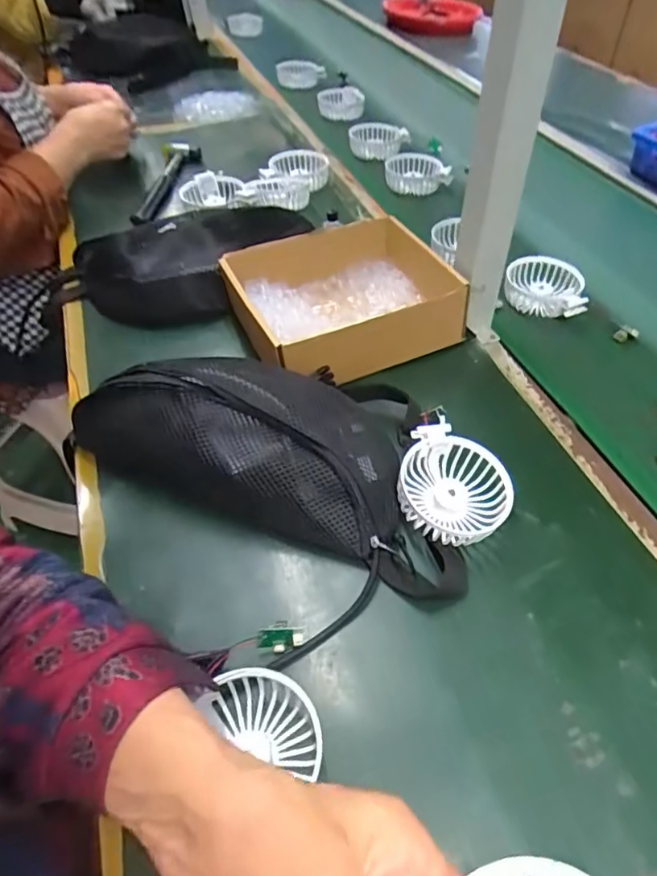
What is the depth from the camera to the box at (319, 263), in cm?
58.4
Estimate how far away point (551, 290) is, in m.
0.63
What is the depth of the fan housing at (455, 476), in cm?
43.5
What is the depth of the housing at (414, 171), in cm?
83.9
